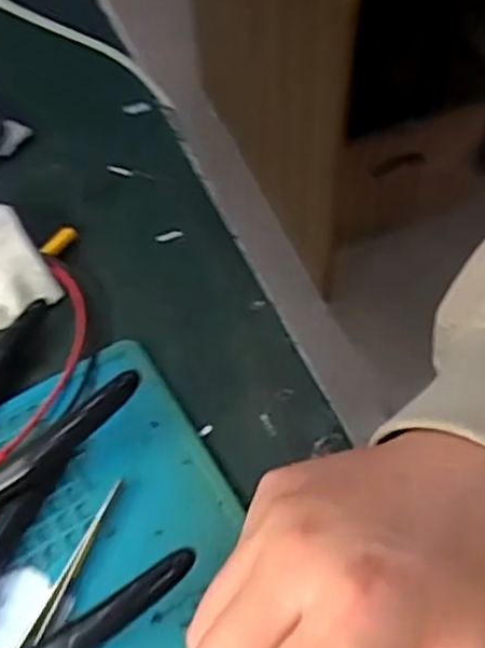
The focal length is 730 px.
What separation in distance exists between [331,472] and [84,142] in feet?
0.727

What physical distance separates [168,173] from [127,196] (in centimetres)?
2.4

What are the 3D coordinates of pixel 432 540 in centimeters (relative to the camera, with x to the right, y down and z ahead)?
(5.5, 6.3, 21.2)

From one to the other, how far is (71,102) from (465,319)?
8.96 inches

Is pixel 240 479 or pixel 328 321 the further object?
pixel 328 321

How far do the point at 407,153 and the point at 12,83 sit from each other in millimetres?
901

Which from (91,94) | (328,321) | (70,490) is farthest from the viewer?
(328,321)

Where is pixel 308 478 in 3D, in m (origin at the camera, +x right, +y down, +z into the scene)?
(0.022, 0.051, 0.241)

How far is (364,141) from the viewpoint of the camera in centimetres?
112.9

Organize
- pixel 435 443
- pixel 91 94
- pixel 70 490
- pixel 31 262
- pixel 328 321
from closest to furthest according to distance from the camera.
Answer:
1. pixel 435 443
2. pixel 70 490
3. pixel 31 262
4. pixel 91 94
5. pixel 328 321

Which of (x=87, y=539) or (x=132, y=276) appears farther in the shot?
(x=132, y=276)

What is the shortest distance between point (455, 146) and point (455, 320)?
948 mm

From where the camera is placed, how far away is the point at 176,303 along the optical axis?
329 millimetres

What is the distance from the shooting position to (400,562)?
204mm

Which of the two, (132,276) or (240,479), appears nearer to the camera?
(240,479)

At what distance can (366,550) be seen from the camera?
207 mm

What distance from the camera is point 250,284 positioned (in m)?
0.326

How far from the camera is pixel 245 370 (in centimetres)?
30.9

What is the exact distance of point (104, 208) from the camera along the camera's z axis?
0.356 m

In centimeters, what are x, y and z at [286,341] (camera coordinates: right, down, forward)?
(1.9, 0.7, 31.6)

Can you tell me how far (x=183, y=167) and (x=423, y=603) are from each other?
0.239m

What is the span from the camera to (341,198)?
130.4 centimetres

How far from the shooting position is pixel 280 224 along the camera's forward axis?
136.8 cm
